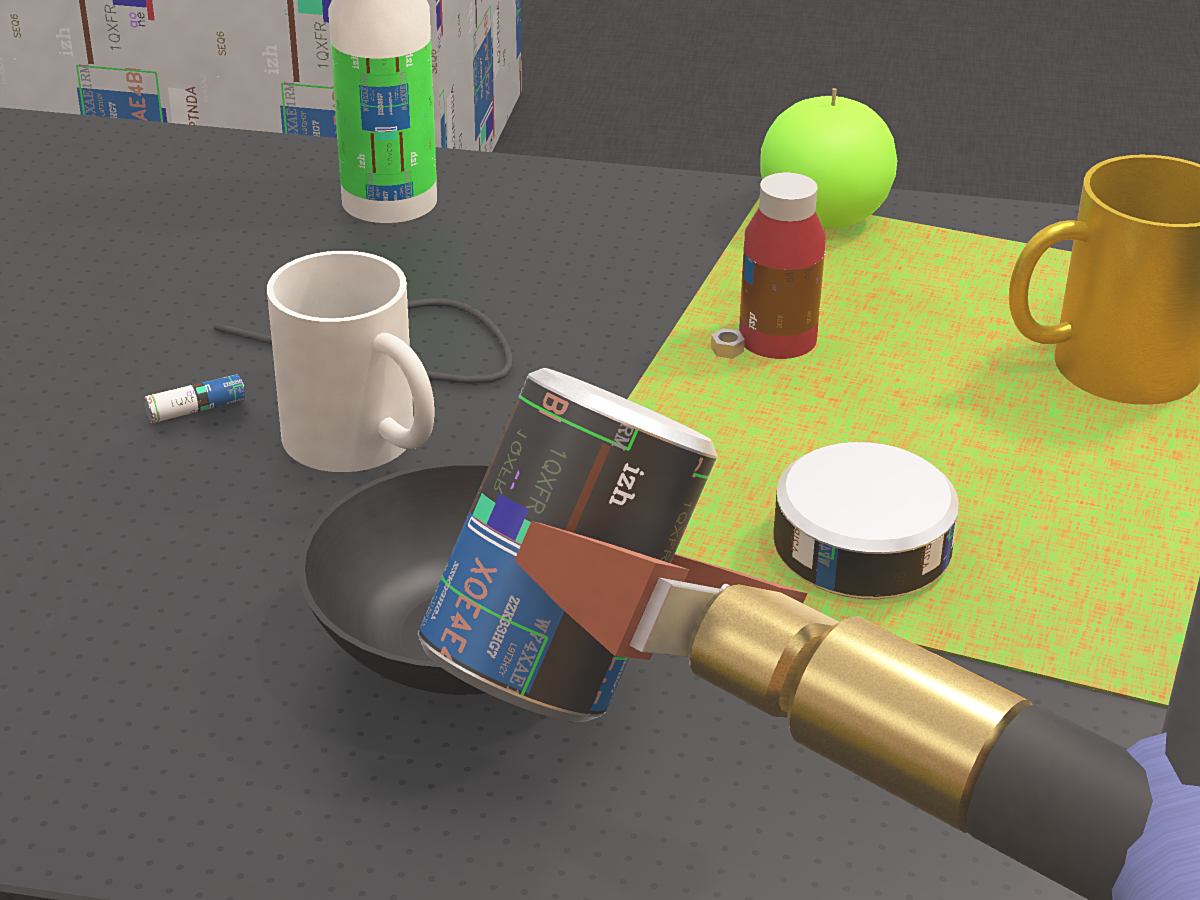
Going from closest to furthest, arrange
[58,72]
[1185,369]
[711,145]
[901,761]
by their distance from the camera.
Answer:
1. [901,761]
2. [1185,369]
3. [58,72]
4. [711,145]

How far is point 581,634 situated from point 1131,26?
2983 mm

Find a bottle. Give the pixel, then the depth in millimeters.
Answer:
(782,269), 1064 millimeters

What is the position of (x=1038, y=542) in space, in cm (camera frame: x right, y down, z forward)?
(21.1, 4.5, 96.6)

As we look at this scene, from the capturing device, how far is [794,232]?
1057 mm

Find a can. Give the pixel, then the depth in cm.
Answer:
(865, 520), 92.1 cm

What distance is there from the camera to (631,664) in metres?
0.893

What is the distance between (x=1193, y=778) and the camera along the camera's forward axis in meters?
0.593

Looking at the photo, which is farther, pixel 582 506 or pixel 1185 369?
pixel 1185 369

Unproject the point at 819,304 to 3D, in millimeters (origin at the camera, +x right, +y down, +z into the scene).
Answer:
(120, -79, 1094)

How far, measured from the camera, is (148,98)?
2712 mm

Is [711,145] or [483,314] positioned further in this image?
[711,145]

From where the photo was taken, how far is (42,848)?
79.9cm

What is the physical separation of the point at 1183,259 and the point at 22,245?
0.662 m

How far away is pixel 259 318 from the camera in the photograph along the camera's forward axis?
1.128m

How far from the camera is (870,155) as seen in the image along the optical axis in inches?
46.12

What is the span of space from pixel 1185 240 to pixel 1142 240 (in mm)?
21

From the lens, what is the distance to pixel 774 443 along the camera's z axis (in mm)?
1031

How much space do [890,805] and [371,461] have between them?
1.083 ft
